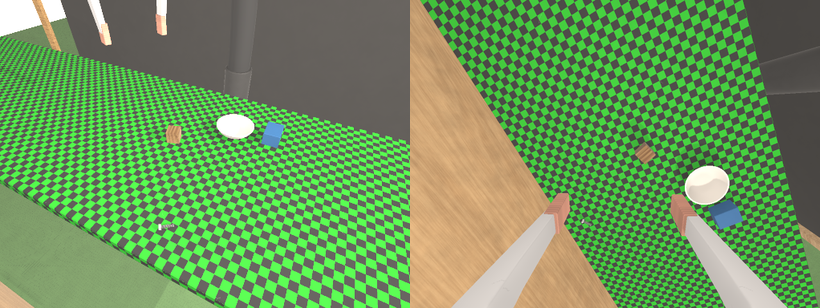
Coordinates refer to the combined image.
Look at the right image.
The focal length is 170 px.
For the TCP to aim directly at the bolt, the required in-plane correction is 8 centimetres left and 19 centimetres down.
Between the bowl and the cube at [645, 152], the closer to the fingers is the cube.
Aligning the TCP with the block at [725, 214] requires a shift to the right.
